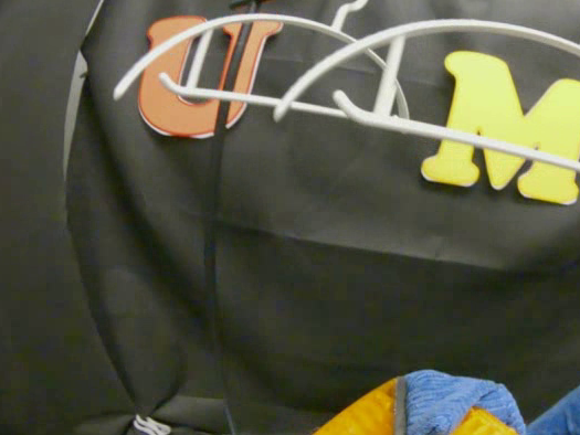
The additional distance from the camera to pixel (229, 225), beyond pixel (534, 144), is 18.5 centimetres.
The additional distance from the camera to pixel (255, 353), beyond pixel (248, 128), is 14.2 centimetres.
The segment joining pixel (248, 128) and pixel (327, 331) has a length of 49.4 centimetres.
The range from the camera to pixel (327, 331) is 72.3 centimetres.
